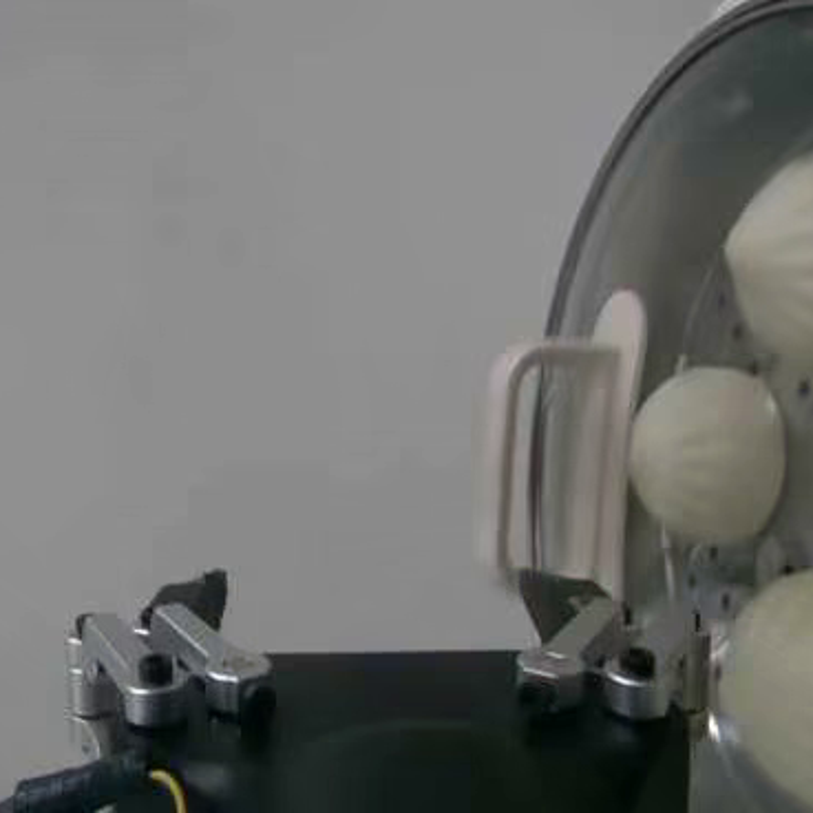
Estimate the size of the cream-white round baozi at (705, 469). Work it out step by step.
Physical size ≈ 7.5 cm
Edges: (705, 367), (705, 540)
Size in the image = 540 - 367 = 173 px
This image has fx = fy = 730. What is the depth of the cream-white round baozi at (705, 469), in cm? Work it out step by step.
Distance = focal length · physical size / size in the image = 730 · 7.5 / 173 = 31.6 cm
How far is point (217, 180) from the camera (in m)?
0.556
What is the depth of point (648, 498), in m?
0.330
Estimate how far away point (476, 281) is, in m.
0.568
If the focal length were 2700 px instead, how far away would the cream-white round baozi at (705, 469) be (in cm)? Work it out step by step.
Distance = focal length · physical size / size in the image = 2700 · 7.5 / 173 = 117.1 cm
